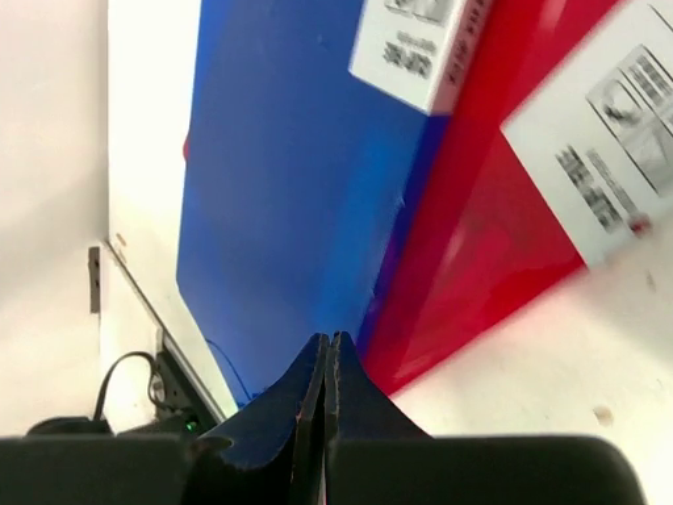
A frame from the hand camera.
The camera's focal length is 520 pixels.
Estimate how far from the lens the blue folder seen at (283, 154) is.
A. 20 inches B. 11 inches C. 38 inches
B.
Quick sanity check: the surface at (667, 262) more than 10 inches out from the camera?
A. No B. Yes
A.
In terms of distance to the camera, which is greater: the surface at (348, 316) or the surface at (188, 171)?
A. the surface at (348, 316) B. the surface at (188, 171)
B.
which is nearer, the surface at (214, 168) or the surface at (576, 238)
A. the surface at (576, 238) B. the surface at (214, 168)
A.
